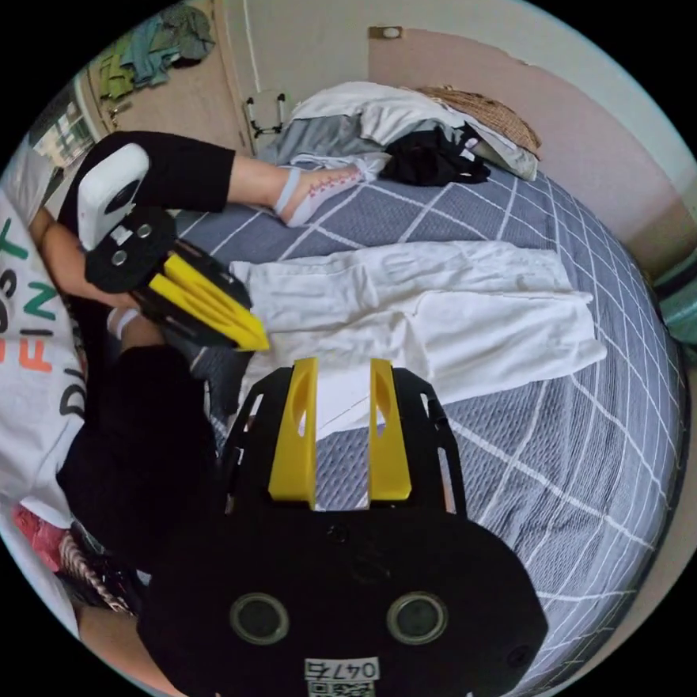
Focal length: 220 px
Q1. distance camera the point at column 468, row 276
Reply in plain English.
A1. Roughly 39.0 centimetres.

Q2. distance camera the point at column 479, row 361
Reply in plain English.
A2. Roughly 34.3 centimetres.

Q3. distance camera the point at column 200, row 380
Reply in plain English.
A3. Roughly 35.0 centimetres.

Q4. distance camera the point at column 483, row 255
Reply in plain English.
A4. Roughly 40.6 centimetres.

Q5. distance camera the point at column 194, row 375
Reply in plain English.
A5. Roughly 36.0 centimetres.

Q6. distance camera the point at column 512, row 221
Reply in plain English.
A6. Roughly 49.1 centimetres.

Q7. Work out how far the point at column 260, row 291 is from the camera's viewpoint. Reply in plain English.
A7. It's roughly 37.5 centimetres from the lens.

